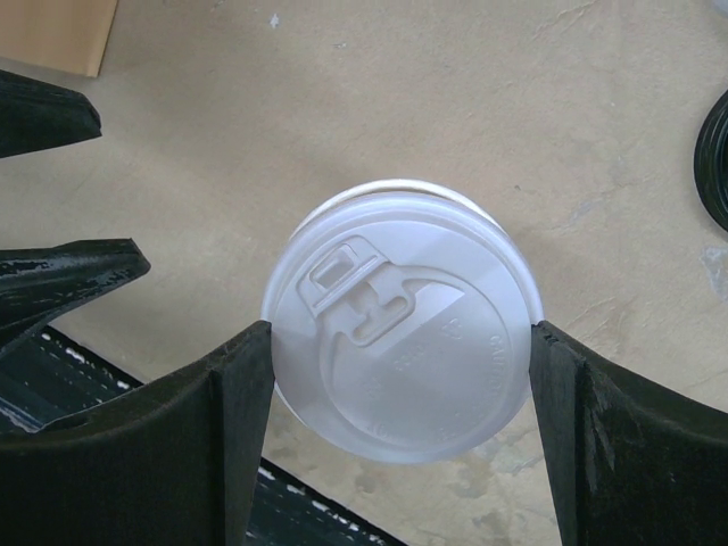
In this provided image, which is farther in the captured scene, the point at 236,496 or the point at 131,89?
the point at 131,89

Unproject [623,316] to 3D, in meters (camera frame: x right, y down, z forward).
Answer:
(0.142, 0.024, 0.256)

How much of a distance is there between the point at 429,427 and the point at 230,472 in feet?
0.21

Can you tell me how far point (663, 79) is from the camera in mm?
228

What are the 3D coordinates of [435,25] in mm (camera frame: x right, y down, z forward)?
(36, -124, 246)

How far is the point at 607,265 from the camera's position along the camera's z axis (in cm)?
25.2

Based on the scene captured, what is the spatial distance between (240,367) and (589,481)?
0.256ft

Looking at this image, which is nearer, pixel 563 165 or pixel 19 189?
pixel 563 165

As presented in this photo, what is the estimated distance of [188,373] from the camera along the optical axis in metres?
0.10

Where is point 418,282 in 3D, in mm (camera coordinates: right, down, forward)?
(16, 3, 142)

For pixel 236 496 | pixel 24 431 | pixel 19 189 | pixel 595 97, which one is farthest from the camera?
pixel 24 431

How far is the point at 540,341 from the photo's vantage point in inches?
5.07

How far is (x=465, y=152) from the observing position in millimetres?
256

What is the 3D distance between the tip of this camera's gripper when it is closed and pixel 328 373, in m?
0.03

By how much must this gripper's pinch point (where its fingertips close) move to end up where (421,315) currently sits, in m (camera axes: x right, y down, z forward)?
(0.005, -0.005, -0.005)

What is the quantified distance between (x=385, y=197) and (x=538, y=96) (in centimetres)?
14.5

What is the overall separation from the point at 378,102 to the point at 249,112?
0.233 feet

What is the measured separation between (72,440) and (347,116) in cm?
22.9

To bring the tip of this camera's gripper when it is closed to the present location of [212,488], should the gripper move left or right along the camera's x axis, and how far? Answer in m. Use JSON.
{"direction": "left", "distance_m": 0.041}

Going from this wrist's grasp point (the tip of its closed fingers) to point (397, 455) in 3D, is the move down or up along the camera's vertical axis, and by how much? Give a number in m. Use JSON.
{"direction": "down", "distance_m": 0.038}

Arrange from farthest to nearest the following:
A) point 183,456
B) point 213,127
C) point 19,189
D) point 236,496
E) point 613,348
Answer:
point 19,189
point 213,127
point 613,348
point 236,496
point 183,456

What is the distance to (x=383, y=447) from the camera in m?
0.15

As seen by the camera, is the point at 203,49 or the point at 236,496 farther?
the point at 203,49

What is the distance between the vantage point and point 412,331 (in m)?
0.14

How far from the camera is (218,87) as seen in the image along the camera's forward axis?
27.6cm

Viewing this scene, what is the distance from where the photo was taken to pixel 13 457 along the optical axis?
0.05m

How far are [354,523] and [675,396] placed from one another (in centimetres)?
28.0
